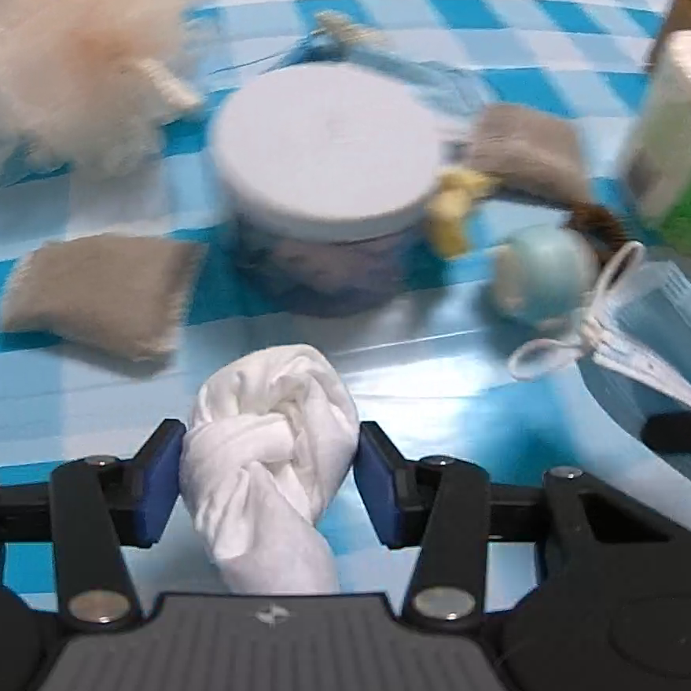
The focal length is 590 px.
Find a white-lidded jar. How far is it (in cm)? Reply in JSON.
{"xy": [328, 158], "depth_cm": 22.7}
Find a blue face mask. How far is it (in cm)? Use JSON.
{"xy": [652, 350], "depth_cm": 16.3}
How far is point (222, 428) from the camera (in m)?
0.14
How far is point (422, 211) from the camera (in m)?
0.23
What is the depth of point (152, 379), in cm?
25.3
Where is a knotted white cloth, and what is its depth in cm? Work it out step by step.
Location: (271, 439)
Endpoints: (181, 457), (343, 478)
Size in the image = √((343 − 181)² + (478 − 457)²) = 163 px
Real size ≈ 4.0 cm
Depth = focal length × real size / size in the image = 590 × 4.0 / 163 = 14.5 cm
